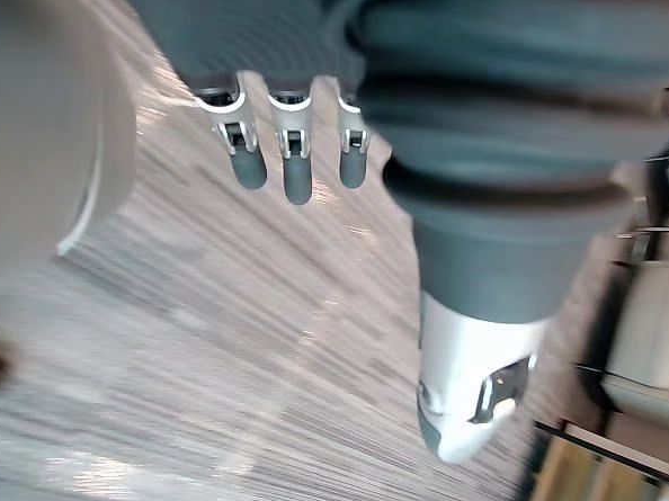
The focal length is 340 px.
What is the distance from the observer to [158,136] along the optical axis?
1.760 ft

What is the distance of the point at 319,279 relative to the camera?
734 millimetres

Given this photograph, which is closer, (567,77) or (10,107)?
(567,77)

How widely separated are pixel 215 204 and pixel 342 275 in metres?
0.309

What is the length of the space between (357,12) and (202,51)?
30 millimetres

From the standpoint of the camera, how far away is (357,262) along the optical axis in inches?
30.79

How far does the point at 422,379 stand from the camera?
105mm

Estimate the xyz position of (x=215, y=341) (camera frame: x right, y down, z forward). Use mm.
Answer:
(-213, 163, 621)

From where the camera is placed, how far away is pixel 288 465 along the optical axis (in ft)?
2.454

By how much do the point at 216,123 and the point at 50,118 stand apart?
9.0cm

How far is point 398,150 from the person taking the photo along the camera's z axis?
0.184ft

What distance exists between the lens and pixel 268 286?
67.0 cm

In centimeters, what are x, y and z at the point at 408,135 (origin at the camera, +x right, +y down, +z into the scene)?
(1.1, -1.8, 5.2)

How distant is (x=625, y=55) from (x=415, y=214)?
34mm

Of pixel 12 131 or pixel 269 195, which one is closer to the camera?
pixel 12 131

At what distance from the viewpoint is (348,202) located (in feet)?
2.473

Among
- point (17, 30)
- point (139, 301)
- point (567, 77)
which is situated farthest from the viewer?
point (139, 301)

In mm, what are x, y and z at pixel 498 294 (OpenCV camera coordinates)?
(34, 9, 69)

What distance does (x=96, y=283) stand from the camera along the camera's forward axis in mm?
511

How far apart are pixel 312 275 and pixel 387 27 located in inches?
26.94

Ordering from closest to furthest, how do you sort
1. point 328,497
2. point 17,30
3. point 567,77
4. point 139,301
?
point 567,77
point 17,30
point 139,301
point 328,497

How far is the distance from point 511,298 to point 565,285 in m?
0.018

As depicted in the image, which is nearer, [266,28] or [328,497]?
[266,28]
